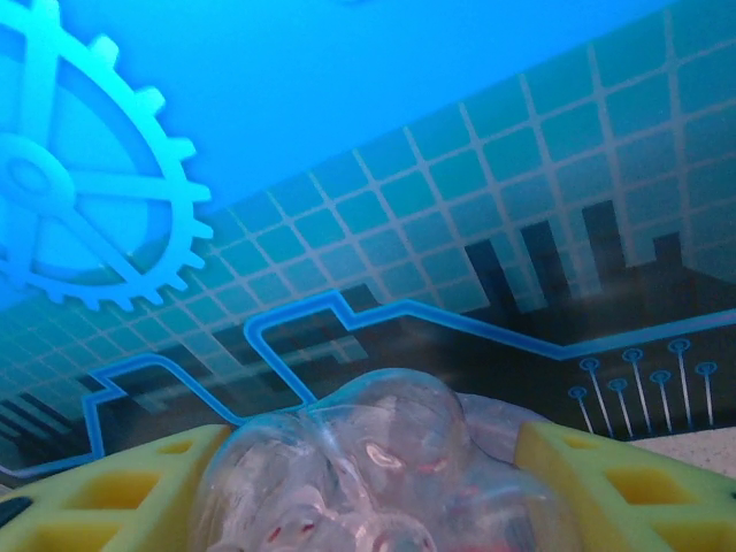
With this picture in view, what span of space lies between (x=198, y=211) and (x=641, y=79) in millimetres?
312

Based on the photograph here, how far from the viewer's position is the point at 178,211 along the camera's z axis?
1.163 feet

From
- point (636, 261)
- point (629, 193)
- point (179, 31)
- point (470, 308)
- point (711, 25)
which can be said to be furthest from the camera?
point (470, 308)

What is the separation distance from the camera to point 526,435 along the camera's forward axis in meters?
0.090

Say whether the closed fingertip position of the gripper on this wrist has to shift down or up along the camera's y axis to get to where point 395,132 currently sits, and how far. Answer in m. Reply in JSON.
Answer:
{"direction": "up", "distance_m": 0.131}

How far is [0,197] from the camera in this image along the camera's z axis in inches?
14.33

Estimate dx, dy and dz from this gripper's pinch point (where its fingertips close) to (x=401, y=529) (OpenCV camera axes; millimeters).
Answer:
(4, 8, -16)

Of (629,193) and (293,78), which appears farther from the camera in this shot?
(629,193)

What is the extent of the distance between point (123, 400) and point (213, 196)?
13.46 inches

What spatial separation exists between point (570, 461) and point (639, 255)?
314mm

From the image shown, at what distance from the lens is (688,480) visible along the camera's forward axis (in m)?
0.067

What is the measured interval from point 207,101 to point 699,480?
313mm

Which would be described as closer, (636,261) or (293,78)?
(293,78)

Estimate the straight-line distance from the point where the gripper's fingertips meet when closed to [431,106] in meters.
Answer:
0.239

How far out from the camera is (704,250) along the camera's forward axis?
0.323m

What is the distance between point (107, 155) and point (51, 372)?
0.330m

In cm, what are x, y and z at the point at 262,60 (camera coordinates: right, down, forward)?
(-6.6, -13.5, 27.4)

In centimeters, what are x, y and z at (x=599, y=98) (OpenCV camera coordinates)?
(13.7, -10.8, 26.5)

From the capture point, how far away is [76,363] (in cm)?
50.6

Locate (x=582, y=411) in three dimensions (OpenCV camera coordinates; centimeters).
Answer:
(21.8, 13.4, 45.9)

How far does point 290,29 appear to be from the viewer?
0.261 metres

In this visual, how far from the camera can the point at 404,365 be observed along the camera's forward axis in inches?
17.47

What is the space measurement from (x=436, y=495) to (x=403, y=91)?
9.85 inches

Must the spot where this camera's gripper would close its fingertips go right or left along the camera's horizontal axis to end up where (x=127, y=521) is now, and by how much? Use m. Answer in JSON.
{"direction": "left", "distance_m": 0.033}

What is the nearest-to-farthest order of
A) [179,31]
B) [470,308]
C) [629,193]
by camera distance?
[179,31] → [629,193] → [470,308]

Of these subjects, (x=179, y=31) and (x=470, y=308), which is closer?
(x=179, y=31)

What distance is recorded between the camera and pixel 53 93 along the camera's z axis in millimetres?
303
